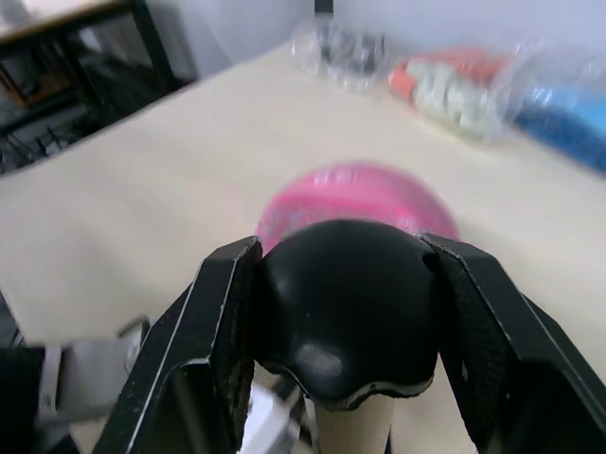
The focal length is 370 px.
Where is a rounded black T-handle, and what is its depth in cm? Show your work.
Position in the image: (346, 293)
Edge pixels: (253, 314), (434, 314)
Size in pixels = 434 - 253 = 181 px
Physical size: about 3.7 cm
Depth = focal length * physical size / size in pixels = 370 * 3.7 / 181 = 7.6 cm
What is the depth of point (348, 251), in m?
0.08
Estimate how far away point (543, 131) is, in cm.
51.2
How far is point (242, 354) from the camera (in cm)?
7.4
